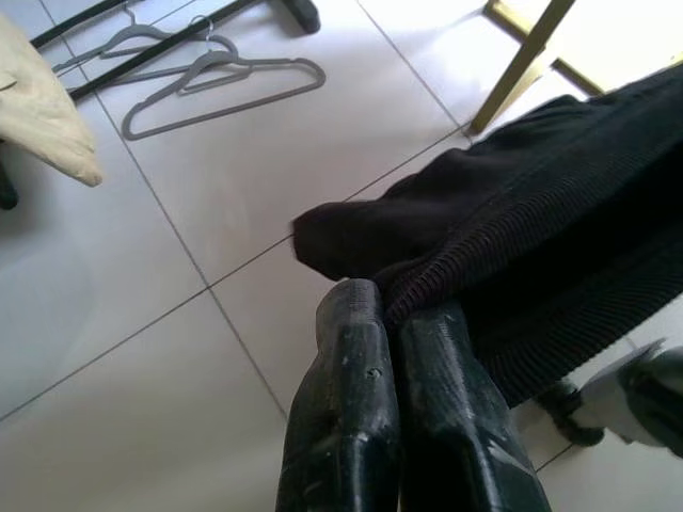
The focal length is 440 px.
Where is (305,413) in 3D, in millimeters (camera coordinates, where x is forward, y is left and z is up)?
(65, 6, -23)

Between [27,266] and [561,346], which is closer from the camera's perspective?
[561,346]

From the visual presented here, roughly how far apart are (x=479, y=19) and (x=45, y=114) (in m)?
0.808

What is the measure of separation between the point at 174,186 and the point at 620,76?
2.926ft

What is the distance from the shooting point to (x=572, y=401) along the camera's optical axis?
65.2 centimetres

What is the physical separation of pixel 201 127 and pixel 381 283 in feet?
2.747

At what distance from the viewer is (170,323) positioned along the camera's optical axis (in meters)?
0.763

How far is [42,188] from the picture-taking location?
824 millimetres

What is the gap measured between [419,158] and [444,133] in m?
0.072

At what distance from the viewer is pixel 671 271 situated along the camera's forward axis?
9.0 cm

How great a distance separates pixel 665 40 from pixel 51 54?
122.5cm

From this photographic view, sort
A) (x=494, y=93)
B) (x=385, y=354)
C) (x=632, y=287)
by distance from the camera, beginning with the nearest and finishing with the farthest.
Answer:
(x=385, y=354) < (x=632, y=287) < (x=494, y=93)

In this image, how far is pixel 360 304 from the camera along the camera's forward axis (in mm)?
78

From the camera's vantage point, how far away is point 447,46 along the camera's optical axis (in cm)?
86.4

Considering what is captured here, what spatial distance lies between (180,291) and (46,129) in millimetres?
328

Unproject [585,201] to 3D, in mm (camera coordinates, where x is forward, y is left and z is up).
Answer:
(88, -50, 12)

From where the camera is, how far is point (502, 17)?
2.843 feet

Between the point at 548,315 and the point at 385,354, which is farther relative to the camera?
the point at 548,315

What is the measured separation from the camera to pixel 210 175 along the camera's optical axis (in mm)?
815

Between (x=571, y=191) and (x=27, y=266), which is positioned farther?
(x=27, y=266)

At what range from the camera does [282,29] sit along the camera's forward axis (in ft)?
2.863

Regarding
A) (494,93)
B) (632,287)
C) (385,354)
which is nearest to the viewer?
(385,354)

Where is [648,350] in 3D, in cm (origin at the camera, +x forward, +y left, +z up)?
(43.5, -31.3, -9.3)
